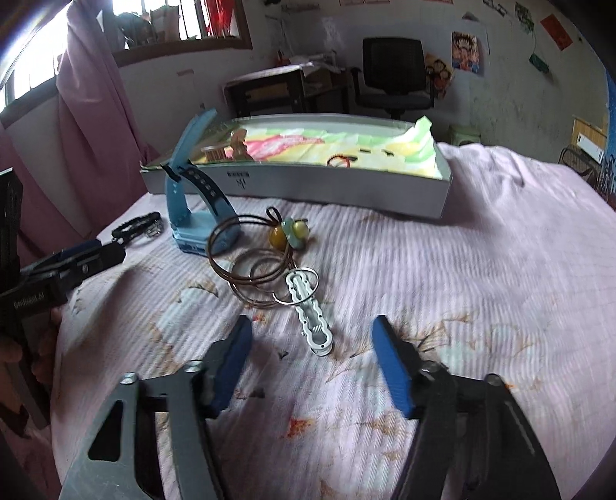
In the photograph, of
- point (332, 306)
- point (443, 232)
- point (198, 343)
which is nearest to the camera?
point (198, 343)

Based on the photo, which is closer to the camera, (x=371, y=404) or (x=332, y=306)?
(x=371, y=404)

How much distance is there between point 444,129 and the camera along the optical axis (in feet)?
5.172

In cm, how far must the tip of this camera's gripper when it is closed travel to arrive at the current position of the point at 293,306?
1.6

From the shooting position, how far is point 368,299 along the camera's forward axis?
0.436 ft

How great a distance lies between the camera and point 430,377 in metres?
0.067

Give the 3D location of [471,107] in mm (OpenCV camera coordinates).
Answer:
(1366, -1285, 1338)

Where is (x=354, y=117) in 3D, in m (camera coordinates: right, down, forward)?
(0.077, -0.247, 0.352)

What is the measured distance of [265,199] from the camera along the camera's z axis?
0.697 ft

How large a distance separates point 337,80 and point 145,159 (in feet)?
4.385

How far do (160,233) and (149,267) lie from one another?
1.90 inches

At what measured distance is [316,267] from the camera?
15.5 centimetres

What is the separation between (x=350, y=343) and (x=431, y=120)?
216.4cm

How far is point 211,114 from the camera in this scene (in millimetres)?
117

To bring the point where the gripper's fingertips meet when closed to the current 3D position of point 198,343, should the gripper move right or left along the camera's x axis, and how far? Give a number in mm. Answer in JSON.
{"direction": "left", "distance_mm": 60}

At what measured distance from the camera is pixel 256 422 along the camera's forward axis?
8.2cm

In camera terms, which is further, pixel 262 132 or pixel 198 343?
pixel 262 132

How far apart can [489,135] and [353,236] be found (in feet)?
7.445

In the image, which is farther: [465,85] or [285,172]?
[465,85]

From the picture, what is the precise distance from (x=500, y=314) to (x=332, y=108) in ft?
6.901

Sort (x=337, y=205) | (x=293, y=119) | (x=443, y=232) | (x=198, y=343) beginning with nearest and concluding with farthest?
(x=198, y=343)
(x=443, y=232)
(x=337, y=205)
(x=293, y=119)

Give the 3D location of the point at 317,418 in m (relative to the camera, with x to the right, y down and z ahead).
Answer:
(0.003, 0.068, 0.084)

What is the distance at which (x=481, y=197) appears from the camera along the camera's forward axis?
0.233m

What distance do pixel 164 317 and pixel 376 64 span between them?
191.6cm

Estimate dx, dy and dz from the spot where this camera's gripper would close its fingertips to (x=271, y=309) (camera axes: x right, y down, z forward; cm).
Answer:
(-2.4, -0.8, 0.6)

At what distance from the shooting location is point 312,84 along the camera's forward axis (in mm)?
1003

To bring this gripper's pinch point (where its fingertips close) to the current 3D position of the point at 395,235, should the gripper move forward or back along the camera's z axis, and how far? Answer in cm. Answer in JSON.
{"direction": "forward", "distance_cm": 4.0}
